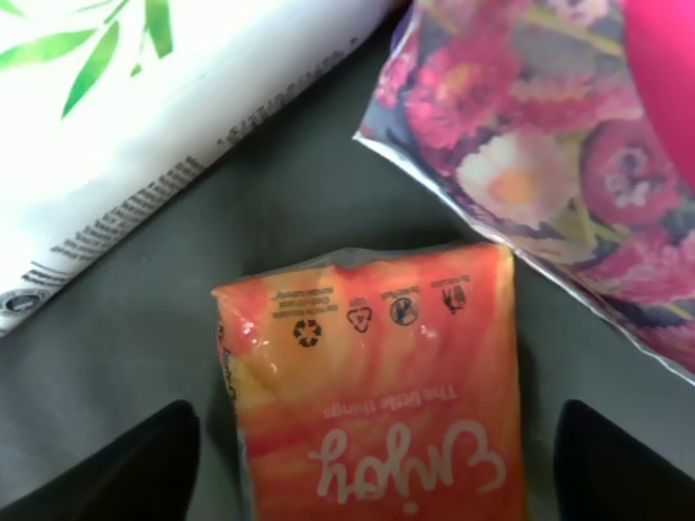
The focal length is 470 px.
What depth does the camera see the orange packet at (368, 378) at?
Roughly 8.5 cm from the viewpoint.

Report the depth value at the surface at (420, 362).
8.5 cm from the camera.

Depth reading at the surface at (397, 285)?
About 8.6 cm from the camera.

Which is further off, the surface at (660, 410) or the surface at (264, 395)?
Looks like the surface at (660, 410).

What is the depth value of the surface at (62, 453)?
Depth: 10.8 cm.

How far is the surface at (488, 323) from me, looking through this camera?
I'd estimate 8.6 cm.

Is it more than 21 cm from the camera to the surface at (80, 162)? True or false?
false

What distance separates the orange packet at (368, 378) from the surface at (80, 162)?
~6.4 cm

